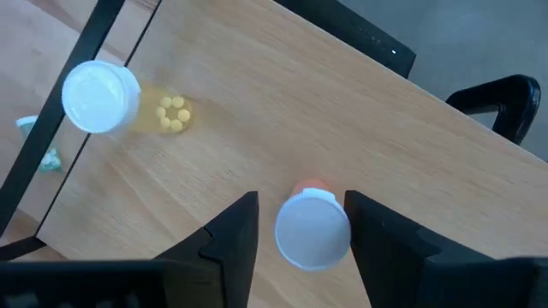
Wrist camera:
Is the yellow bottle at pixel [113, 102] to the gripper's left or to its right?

left

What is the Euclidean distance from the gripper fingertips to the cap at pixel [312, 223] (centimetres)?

about 1.7 centimetres

